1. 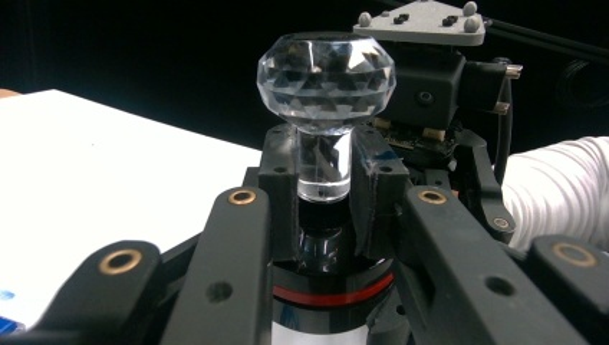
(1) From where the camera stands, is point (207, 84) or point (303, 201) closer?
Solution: point (303, 201)
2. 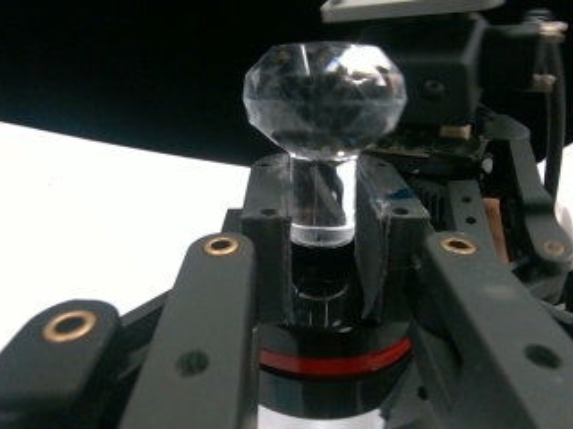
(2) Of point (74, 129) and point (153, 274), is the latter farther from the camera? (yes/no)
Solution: No.
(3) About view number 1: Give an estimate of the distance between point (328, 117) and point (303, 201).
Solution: Best guess: 1.2 inches.
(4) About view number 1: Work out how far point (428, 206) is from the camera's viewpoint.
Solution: Somewhere near 2.8 inches.
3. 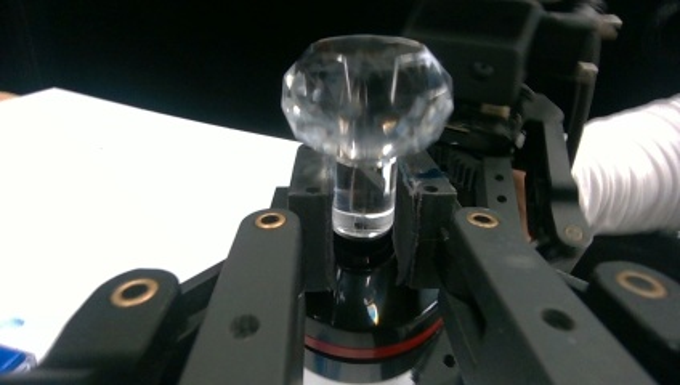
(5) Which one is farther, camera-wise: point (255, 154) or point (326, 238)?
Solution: I think point (255, 154).
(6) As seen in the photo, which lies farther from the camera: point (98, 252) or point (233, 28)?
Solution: Point (233, 28) is further away.
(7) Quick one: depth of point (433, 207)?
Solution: I'd say 3.2 inches.
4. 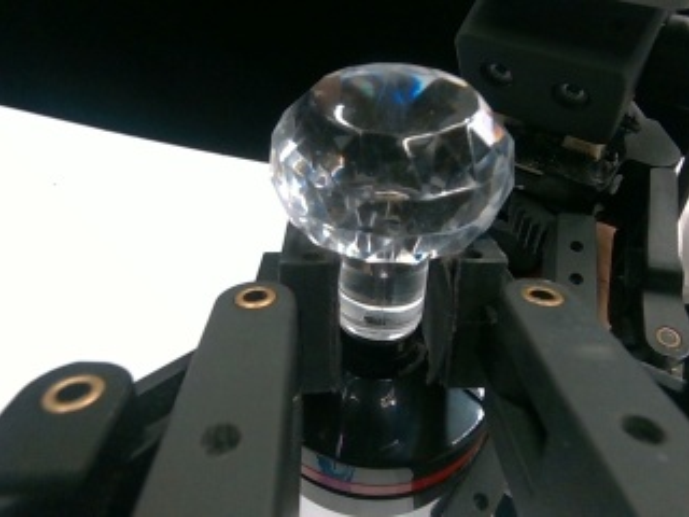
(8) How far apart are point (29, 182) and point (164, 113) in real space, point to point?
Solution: Around 30.6 inches.
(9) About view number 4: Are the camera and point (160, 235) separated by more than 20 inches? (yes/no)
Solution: No.
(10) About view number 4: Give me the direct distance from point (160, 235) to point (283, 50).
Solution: About 28.5 inches apart.
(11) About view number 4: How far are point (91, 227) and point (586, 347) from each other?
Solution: About 13.3 inches apart.
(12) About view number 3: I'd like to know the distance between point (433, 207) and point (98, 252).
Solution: Looks like 9.6 inches.
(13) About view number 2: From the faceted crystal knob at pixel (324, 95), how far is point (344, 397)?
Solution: I'd say 2.9 inches.
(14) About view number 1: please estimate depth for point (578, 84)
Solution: Maybe 33.8 inches.
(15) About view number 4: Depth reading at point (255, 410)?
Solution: Depth: 2.0 inches.
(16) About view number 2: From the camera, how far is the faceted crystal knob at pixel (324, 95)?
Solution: The camera is 3.1 inches from the faceted crystal knob at pixel (324, 95).
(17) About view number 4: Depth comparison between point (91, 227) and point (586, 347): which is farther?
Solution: Point (91, 227), it's more distant.
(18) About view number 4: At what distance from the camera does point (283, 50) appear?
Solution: Approximately 36.7 inches.
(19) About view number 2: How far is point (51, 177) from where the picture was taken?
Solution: Roughly 15.6 inches from the viewpoint.
